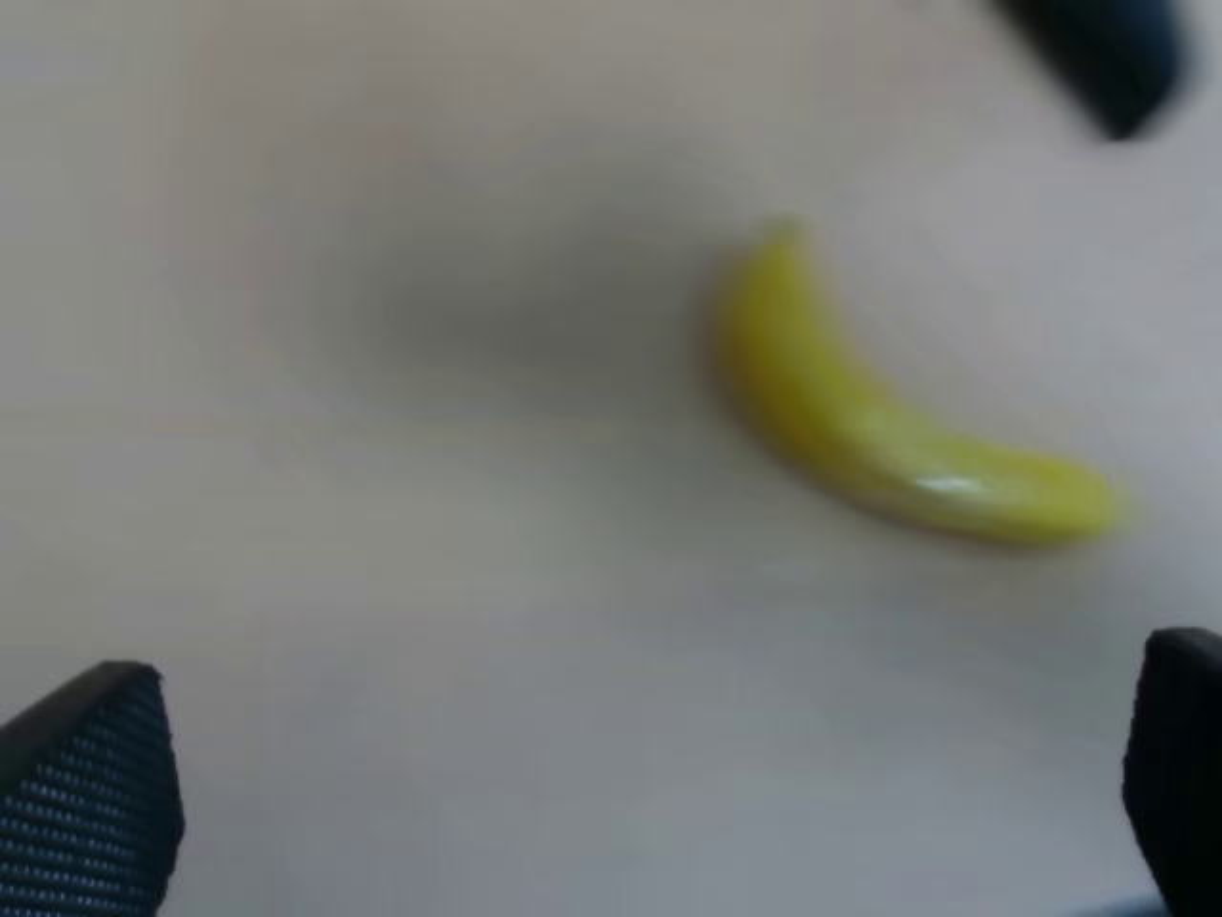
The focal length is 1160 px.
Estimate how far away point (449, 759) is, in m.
0.341
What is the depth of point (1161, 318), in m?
0.485
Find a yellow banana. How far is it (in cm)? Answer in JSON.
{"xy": [812, 400], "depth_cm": 38.9}
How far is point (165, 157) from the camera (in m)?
0.358
